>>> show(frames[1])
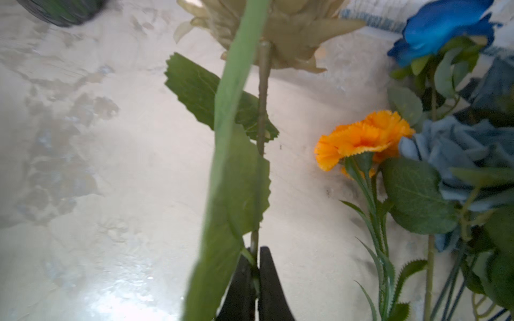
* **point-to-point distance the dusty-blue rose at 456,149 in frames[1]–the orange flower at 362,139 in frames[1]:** 52 millimetres.
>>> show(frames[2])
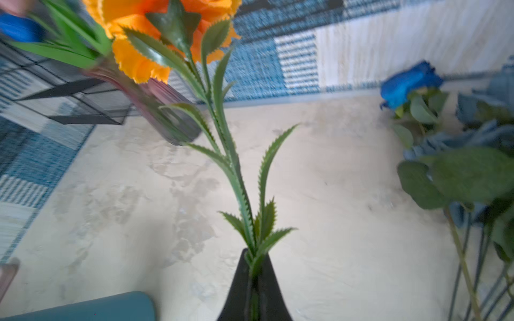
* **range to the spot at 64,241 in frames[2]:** 457 millimetres.
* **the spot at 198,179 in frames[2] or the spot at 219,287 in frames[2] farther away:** The spot at 198,179 in frames[2].
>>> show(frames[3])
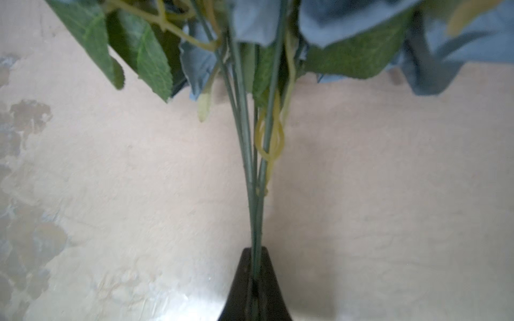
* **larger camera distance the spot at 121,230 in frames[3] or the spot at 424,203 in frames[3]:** The spot at 121,230 in frames[3].
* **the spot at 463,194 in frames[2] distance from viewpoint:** 132 millimetres.
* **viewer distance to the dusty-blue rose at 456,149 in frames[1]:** 112 millimetres.
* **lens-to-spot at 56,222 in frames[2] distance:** 509 millimetres.
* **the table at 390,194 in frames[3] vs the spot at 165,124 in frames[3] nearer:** The table at 390,194 in frames[3].
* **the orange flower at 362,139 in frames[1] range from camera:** 144 millimetres.
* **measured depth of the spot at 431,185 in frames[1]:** 119 millimetres.
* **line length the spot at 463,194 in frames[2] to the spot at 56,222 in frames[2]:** 817 millimetres.
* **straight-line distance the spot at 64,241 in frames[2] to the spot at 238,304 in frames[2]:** 636 millimetres.
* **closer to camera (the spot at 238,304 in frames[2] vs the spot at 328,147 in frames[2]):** The spot at 238,304 in frames[2].
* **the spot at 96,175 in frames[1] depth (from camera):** 198 millimetres.
